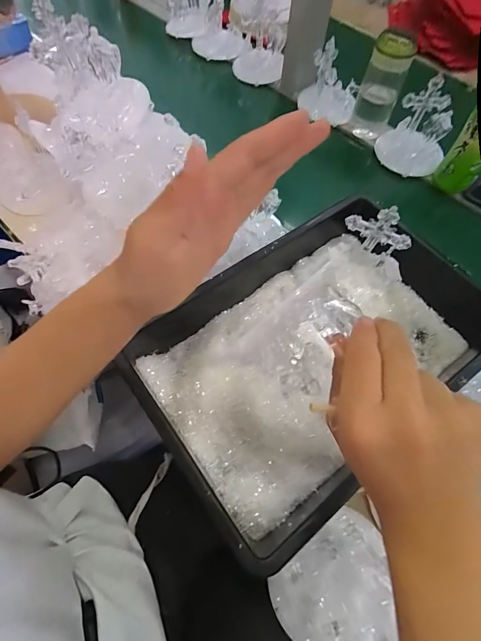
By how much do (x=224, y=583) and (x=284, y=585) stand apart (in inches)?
6.62

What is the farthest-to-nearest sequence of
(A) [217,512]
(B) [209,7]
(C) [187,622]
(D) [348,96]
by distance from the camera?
(B) [209,7]
(D) [348,96]
(C) [187,622]
(A) [217,512]

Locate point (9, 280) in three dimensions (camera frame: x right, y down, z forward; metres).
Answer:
(-0.670, -0.117, 0.999)

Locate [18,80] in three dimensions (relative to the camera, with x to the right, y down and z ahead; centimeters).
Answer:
(-48.3, -52.3, 75.0)

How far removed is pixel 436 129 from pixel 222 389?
635 millimetres

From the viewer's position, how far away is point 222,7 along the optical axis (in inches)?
31.99

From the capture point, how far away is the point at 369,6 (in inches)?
39.24

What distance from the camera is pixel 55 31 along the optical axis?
42.1 cm

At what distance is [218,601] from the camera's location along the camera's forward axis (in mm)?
462

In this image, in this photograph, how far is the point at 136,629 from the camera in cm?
36.5

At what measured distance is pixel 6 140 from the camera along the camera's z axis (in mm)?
605

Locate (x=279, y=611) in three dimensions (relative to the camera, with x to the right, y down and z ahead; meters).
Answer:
(0.039, 0.289, 0.342)

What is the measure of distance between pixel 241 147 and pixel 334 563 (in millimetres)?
388

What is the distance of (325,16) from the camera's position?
712 millimetres

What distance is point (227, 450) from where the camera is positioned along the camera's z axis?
400 millimetres

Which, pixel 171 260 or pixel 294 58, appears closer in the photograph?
pixel 171 260

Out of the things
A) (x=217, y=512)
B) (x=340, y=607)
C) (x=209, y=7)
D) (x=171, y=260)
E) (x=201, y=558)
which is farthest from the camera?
(x=209, y=7)

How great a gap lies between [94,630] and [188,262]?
390 millimetres

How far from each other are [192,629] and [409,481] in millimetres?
430

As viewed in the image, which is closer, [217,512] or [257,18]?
[217,512]

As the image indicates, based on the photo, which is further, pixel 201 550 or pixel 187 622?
pixel 201 550

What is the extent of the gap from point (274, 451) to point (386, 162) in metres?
0.589

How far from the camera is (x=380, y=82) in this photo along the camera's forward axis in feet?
2.149
